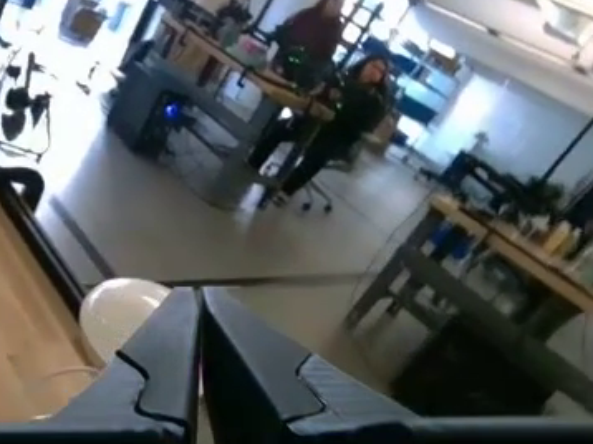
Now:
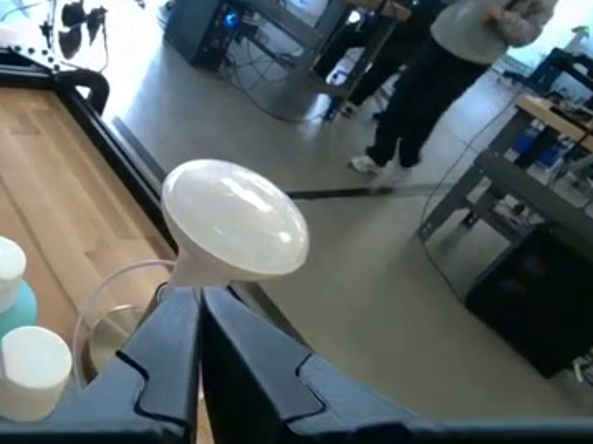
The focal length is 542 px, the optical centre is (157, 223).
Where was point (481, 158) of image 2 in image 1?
[400, 250]
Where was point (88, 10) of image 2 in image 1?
[33, 95]
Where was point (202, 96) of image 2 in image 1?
[142, 182]
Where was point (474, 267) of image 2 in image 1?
[398, 355]
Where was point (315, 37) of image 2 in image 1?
[249, 131]
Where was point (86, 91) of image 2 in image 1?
[21, 187]
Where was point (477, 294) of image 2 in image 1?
[401, 381]
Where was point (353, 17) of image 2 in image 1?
[285, 114]
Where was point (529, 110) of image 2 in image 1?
[440, 209]
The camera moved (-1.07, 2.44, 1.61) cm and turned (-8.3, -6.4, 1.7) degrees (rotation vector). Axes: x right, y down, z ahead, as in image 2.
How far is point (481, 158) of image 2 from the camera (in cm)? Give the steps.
Match in image 1: (400, 250)
Lens distortion: small
Without the rotation = (400, 250) rotated by (8.3, 6.4, -1.7) degrees = (478, 162)
Parallax in y = 162 − 158 = 4 px, too small to triangulate
Depth by eye ≈ 266.5 cm
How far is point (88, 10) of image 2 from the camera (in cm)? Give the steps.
Match in image 1: (33, 95)
Lens distortion: small
Without the rotation = (33, 95) rotated by (8.3, 6.4, -1.7) degrees = (86, 15)
Parallax in y = 15 − 10 = 5 px, too small to triangulate
Depth by eye ≈ 255.2 cm
